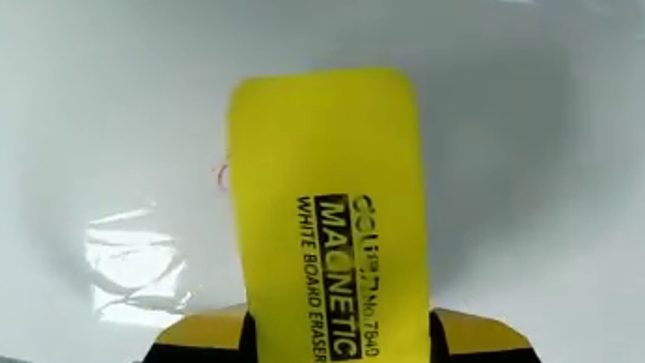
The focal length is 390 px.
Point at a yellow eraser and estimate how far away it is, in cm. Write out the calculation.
Position in the image: (323, 142)
Endpoints: (243, 264), (423, 252)
Span in the image = √((423 - 243)² + (264 - 252)²) = 180 px
Real span ≈ 4.6 cm
Distance from the camera = focal length · real span / span in the image = 390 · 4.6 / 180 = 10.0 cm
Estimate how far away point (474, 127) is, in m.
0.170
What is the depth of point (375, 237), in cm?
9.6
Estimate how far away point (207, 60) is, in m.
0.160
